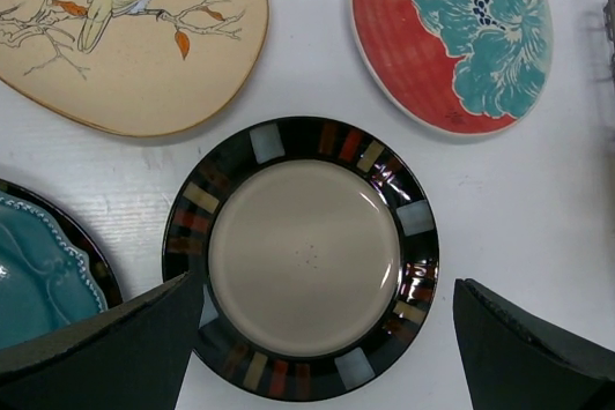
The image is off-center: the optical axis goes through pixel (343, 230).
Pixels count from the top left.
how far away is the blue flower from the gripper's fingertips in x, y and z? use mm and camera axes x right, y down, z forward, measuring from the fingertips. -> (139, -241, 288)
